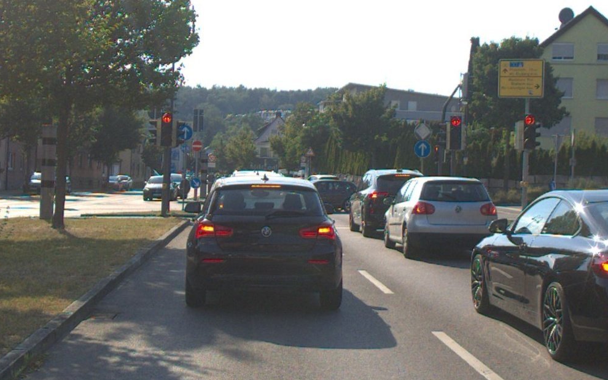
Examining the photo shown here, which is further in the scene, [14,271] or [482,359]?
[14,271]

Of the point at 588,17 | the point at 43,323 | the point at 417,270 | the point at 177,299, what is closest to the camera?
the point at 43,323

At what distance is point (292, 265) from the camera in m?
10.6

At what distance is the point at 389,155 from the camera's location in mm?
71027

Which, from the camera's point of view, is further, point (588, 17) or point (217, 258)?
point (588, 17)

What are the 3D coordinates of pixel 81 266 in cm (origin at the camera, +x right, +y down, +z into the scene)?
(-319, 104, 1416)

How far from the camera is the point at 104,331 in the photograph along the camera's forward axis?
30.4 ft

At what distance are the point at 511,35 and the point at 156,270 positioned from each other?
5014 cm

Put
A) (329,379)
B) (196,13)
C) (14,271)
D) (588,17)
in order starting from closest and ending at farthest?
(329,379) → (14,271) → (196,13) → (588,17)

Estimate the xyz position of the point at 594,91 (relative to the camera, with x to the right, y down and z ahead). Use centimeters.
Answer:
(2195, -712, 7590)

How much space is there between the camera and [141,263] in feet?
51.5

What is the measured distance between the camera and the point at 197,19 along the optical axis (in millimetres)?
22806

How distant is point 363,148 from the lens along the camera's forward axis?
6755cm

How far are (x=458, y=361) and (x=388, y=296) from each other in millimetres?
4441

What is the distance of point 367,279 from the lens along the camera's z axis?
14543 mm

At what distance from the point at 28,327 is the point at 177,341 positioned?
1.32 m

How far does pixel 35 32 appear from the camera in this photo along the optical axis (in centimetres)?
1337

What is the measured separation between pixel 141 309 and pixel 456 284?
506 centimetres

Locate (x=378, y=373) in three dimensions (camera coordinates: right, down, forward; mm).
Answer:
(574, 1349, 7723)

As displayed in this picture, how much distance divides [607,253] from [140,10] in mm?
14904

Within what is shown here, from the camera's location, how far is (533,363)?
822 cm

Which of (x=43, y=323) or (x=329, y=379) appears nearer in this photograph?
(x=329, y=379)

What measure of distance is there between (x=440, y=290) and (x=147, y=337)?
17.7 ft
